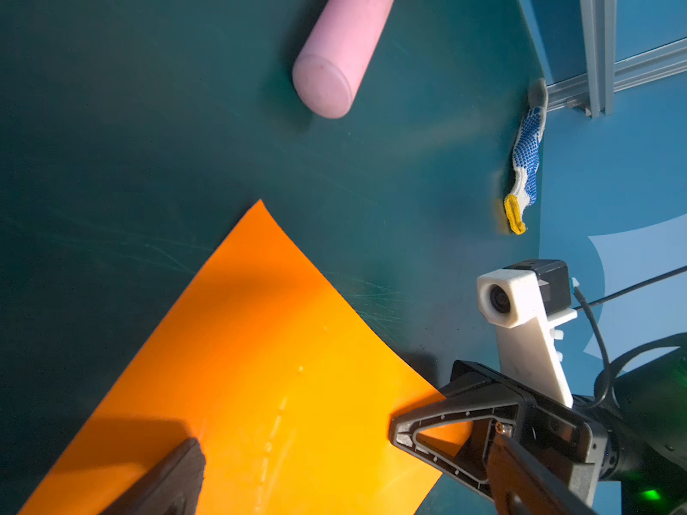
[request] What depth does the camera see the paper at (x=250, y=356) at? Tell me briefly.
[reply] Around 107 millimetres.
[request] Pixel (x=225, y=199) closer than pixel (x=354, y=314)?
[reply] yes
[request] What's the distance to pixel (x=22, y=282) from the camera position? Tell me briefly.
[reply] 66 millimetres or so.
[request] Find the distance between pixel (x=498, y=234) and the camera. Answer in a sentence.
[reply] Its depth is about 342 millimetres.
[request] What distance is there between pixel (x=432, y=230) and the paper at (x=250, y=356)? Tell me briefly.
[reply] approx 158 millimetres
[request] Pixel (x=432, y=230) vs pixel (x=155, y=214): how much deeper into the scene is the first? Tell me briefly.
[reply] Approximately 130 millimetres.
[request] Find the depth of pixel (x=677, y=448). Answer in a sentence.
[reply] I'd say 154 millimetres.
